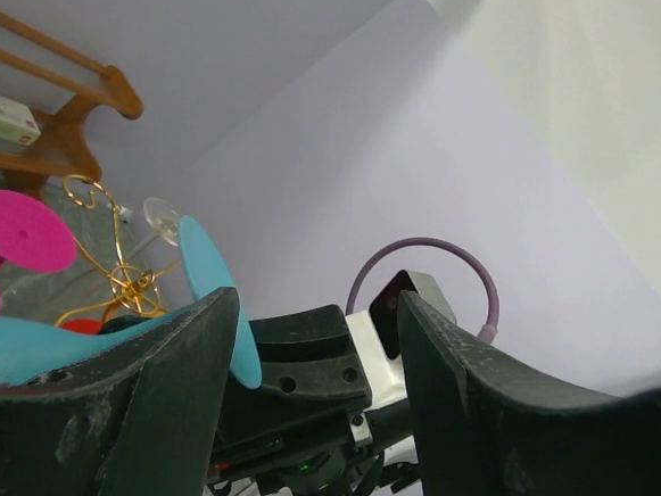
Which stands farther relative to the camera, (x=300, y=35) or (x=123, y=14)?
(x=300, y=35)

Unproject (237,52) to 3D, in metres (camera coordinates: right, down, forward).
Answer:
(-0.188, -0.394, 0.893)

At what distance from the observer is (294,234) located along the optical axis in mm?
1008

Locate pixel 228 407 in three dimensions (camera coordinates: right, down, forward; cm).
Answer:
(-5.0, 7.8, 21.7)

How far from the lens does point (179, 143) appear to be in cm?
103.2

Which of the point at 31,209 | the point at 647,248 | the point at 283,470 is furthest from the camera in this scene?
the point at 647,248

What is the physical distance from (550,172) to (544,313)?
0.283 meters

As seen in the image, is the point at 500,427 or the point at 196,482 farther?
the point at 196,482

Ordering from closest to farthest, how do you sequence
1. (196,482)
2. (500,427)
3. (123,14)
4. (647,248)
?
(500,427) < (196,482) < (123,14) < (647,248)

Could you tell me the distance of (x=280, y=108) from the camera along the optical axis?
104.9 cm

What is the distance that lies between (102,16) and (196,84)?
9.12 inches

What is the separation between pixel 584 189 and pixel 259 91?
72.7cm

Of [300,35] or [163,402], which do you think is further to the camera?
[300,35]

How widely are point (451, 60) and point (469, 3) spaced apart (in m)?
0.140

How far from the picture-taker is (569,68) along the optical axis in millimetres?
905

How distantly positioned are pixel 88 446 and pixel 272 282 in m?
0.945

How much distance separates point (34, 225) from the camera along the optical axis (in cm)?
34.0

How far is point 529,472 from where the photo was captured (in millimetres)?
61

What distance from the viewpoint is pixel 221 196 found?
1075mm

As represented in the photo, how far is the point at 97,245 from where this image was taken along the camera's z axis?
94.5cm

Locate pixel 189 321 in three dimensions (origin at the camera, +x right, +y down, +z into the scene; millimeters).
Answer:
(-35, 18, 111)

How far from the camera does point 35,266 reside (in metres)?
0.317

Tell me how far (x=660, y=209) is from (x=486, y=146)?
35.5 centimetres
